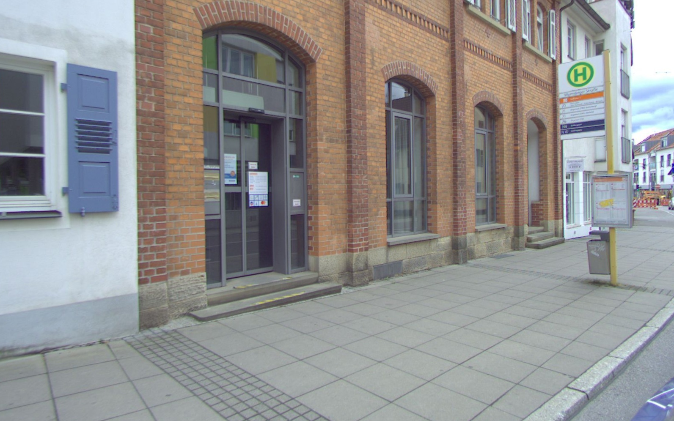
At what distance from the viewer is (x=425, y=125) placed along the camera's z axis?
895 centimetres

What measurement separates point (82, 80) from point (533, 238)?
12122mm

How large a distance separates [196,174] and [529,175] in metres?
10.7

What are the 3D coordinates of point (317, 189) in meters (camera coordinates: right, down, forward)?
(-0.30, -0.31, 6.47)

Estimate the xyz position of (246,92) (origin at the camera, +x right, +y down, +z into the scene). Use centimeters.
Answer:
(-140, -175, 635)

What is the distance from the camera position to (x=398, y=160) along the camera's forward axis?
8880 millimetres

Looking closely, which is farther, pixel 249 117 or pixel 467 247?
pixel 467 247

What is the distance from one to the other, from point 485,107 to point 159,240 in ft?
31.1

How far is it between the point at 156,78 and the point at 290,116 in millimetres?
2349

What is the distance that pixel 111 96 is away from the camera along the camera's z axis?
13.1ft

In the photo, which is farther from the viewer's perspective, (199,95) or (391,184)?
(391,184)

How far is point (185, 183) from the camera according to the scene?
485cm

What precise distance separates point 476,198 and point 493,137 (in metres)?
2.14

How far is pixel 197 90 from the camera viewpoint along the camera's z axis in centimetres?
494

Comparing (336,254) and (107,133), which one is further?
(336,254)

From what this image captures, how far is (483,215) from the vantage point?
1181cm

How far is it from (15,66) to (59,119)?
0.54 m

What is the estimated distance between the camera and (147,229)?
444 cm

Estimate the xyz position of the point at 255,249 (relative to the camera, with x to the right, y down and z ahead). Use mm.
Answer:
(-1625, 745, 8337)

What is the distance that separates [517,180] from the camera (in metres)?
11.8

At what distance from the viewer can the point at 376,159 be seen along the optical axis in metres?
7.43

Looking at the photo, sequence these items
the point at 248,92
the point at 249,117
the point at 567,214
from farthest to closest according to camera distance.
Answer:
the point at 567,214 > the point at 248,92 > the point at 249,117

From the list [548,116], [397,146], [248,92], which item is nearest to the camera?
[248,92]
